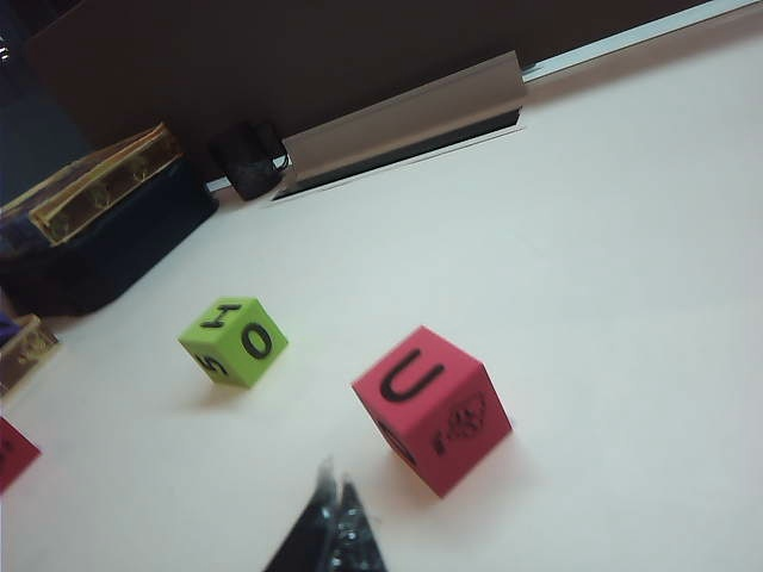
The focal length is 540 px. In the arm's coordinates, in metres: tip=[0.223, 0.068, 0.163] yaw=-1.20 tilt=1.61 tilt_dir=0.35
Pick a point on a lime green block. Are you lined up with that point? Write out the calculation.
Lime green block: pixel (234, 340)
Spot straight below the gripper: below the picture
Offset right in the picture ≈ -0.168 m
Offset up in the picture ≈ 0.271 m
Picture right, in the arm's axes = (cos(yaw), sin(yaw)) = (cos(-1.20), sin(-1.20)) = (0.362, -0.932)
Picture up, in the arm's axes = (-sin(yaw), cos(yaw)) = (0.932, 0.362)
Move = offset right × picture right + offset up × picture up = -0.168 × (0.362, -0.932) + 0.271 × (0.932, 0.362) = (0.192, 0.255) m
New position = tip + move = (0.223, 0.068) + (0.192, 0.255) = (0.415, 0.323) m
Distance to move = √(0.192² + 0.255²) = 0.319 m
Lined up (within 0.02 m)? 0.319 ≥ 0.02, so no
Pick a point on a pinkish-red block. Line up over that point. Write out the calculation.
Pinkish-red block: pixel (430, 398)
Spot straight below the gripper: below the picture
Offset right in the picture ≈ -0.013 m
Offset up in the picture ≈ 0.129 m
Picture right, in the arm's axes = (cos(yaw), sin(yaw)) = (cos(-1.20), sin(-1.20)) = (0.362, -0.932)
Picture up, in the arm's axes = (-sin(yaw), cos(yaw)) = (0.932, 0.362)
Move = offset right × picture right + offset up × picture up = -0.013 × (0.362, -0.932) + 0.129 × (0.932, 0.362) = (0.116, 0.059) m
New position = tip + move = (0.223, 0.068) + (0.116, 0.059) = (0.339, 0.127) m
Distance to move = √(0.116² + 0.059²) = 0.130 m
Lined up before the move (within 0.02 m)? 0.130 ≥ 0.02, so no
